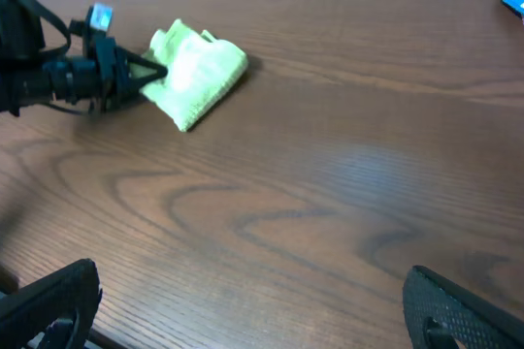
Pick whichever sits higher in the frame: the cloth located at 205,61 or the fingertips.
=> The cloth located at 205,61
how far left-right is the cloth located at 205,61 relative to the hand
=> Left: 2.5 in
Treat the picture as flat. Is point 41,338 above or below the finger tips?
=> Below
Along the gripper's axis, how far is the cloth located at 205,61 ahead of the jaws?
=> About 15.6 in
